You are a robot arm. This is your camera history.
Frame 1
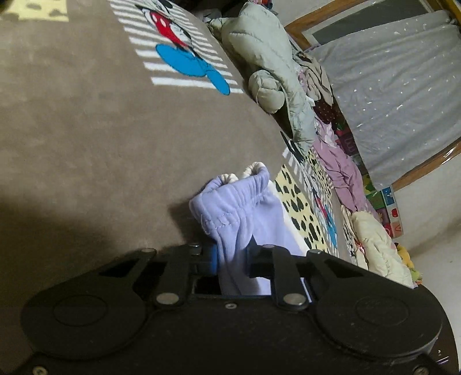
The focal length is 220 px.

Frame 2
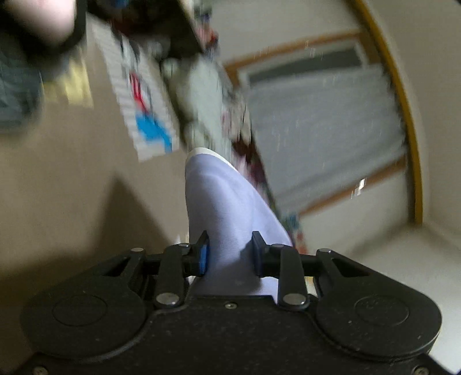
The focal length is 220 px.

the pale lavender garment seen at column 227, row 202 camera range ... 14 centimetres
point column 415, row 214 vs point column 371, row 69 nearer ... point column 371, row 69
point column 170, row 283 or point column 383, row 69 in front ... point column 170, row 283
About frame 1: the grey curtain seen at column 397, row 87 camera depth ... 107 centimetres
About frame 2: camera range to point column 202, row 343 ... 4 centimetres
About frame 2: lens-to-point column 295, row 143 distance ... 173 centimetres
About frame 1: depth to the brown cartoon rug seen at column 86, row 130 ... 11 centimetres
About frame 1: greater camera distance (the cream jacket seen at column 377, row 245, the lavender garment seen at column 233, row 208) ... the cream jacket
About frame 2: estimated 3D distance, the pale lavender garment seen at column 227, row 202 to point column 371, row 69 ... 230 centimetres
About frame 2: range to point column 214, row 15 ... 150 centimetres
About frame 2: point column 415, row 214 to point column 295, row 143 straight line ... 197 centimetres
